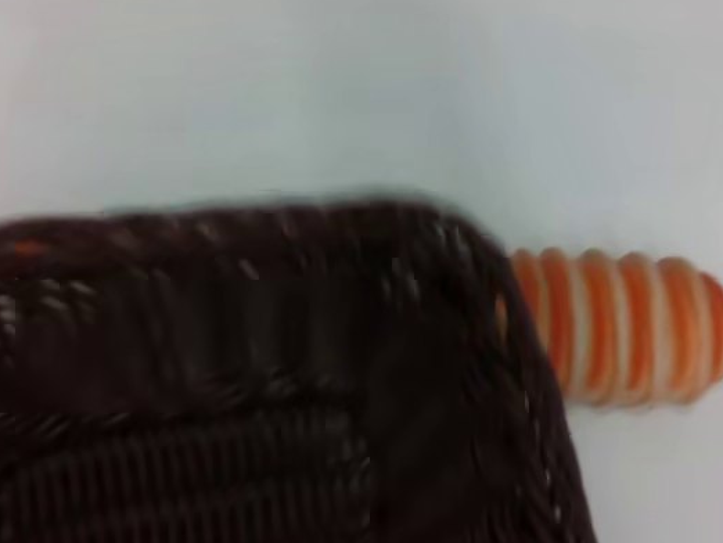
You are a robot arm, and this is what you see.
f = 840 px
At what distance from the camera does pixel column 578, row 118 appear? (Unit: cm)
Roughly 41.3 cm.

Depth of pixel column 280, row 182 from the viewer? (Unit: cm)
Roughly 38.3 cm.

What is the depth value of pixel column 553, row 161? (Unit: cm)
Roughly 40.3 cm.

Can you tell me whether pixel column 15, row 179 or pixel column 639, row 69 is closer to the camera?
Pixel column 15, row 179.

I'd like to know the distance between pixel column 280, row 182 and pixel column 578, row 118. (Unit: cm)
Roughly 15.2 cm.

